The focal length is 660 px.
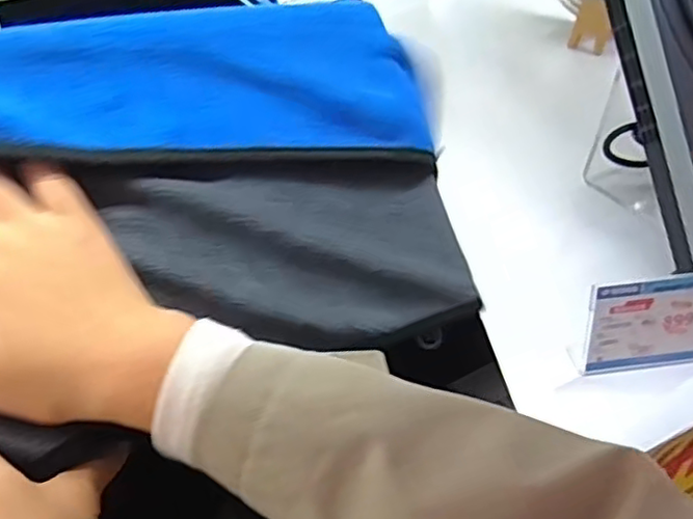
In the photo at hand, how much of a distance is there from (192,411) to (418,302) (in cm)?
17.4

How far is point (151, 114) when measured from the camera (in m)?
0.336

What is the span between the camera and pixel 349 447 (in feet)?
0.821

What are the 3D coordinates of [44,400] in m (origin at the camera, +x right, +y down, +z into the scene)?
(-0.128, 0.059, 0.260)

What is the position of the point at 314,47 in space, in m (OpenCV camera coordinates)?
(-0.020, -0.114, 0.383)

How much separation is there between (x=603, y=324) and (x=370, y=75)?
0.773ft

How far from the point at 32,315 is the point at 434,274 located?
0.748 feet

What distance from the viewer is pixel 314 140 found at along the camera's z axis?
0.379m

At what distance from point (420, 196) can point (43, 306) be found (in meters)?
0.229

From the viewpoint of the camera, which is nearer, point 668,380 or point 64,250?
point 64,250

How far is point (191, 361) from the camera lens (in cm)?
25.9

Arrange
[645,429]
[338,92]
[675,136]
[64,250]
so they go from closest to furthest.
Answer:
1. [64,250]
2. [338,92]
3. [675,136]
4. [645,429]

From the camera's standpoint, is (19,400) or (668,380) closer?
(19,400)

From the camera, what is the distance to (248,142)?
359 millimetres

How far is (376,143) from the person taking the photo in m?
0.397

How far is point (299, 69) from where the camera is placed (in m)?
0.376

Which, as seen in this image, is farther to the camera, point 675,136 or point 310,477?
point 675,136

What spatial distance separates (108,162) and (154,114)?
0.116 ft

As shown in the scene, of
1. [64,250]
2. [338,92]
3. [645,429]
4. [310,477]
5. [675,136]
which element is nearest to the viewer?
[310,477]

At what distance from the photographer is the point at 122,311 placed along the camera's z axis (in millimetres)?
273

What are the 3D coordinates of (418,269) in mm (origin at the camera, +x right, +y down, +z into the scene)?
(40, 8, 395)

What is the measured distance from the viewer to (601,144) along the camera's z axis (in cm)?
65.4

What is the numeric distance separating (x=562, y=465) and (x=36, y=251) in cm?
23.6
